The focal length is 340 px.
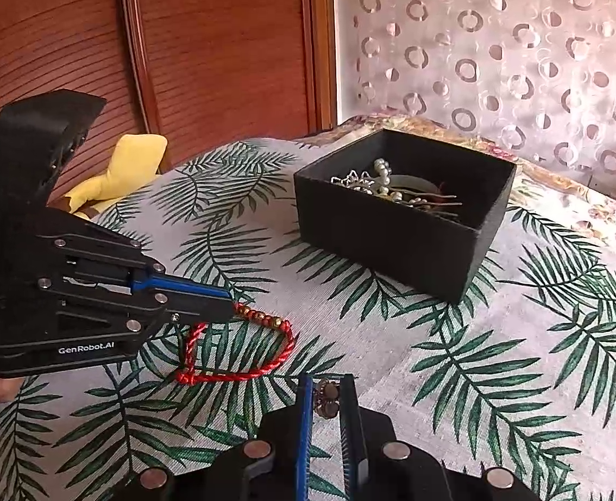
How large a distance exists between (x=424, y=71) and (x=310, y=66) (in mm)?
972

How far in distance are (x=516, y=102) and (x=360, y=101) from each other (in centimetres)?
106.5

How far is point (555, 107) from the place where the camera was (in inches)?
53.92

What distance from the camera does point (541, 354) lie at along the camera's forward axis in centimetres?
15.5

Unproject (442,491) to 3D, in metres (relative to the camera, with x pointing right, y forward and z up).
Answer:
(0.029, 0.055, -0.052)

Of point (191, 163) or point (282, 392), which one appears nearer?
point (282, 392)

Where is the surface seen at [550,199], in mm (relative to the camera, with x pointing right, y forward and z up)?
(790, 892, 205)

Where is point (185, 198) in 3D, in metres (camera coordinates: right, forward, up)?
(-0.134, 0.350, 0.060)

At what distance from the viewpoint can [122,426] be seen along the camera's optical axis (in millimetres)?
145

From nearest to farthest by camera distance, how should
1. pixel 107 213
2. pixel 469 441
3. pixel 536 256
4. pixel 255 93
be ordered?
1. pixel 469 441
2. pixel 536 256
3. pixel 107 213
4. pixel 255 93

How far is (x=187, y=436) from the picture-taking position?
141 mm

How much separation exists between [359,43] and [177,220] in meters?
2.190

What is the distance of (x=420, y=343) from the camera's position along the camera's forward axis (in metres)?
0.173

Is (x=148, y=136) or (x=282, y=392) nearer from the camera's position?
(x=282, y=392)

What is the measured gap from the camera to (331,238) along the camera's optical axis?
23.7 centimetres

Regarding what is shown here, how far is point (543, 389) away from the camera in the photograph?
13.8 cm

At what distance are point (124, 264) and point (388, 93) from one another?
7.355 ft

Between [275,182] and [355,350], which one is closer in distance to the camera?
[355,350]

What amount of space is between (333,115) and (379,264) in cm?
231.7

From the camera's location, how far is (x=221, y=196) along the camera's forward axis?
0.340m

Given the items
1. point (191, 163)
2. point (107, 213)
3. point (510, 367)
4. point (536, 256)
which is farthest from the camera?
point (191, 163)

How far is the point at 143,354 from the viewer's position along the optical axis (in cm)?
18.6

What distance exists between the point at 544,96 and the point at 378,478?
2.085 m
